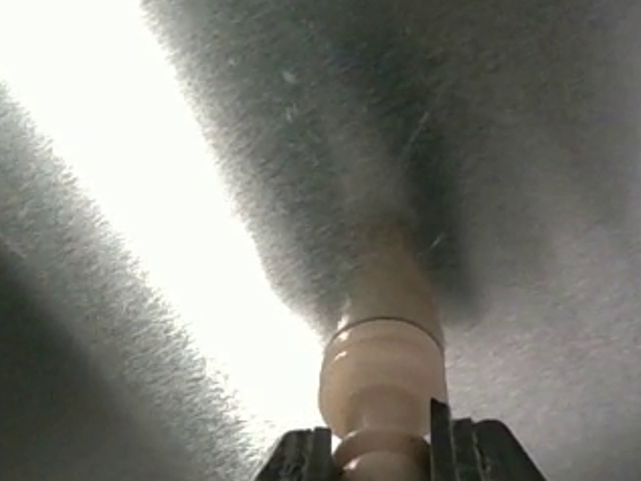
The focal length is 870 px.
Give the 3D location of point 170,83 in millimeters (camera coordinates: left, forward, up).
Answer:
(17, 100, 18)

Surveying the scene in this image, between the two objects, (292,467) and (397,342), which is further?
(397,342)

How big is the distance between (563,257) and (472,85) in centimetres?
2.5

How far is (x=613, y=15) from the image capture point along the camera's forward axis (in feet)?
0.299

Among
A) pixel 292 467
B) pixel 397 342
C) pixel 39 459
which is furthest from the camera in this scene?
pixel 39 459

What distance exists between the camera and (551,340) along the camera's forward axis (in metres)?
0.111

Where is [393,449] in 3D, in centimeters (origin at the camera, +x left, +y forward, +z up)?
(-0.8, 9.3, -2.2)

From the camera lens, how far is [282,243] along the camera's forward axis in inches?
4.26

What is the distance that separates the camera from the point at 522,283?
0.353 feet

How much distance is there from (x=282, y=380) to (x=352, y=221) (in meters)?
0.026

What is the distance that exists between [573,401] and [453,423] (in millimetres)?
28

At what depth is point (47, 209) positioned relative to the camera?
109 mm

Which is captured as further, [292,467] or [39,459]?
[39,459]

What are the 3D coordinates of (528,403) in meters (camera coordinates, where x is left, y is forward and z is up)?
(-0.028, 0.115, -0.021)

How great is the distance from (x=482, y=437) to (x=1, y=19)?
0.070 meters

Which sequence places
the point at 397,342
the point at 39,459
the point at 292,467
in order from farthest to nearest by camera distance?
the point at 39,459 → the point at 397,342 → the point at 292,467

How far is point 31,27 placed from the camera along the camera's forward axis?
3.89 inches

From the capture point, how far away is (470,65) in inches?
3.76

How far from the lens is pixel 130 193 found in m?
0.107

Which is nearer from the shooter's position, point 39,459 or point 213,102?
point 213,102

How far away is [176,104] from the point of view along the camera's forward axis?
0.101 meters

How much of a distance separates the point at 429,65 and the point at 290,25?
16 millimetres

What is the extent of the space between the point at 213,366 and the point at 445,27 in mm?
54
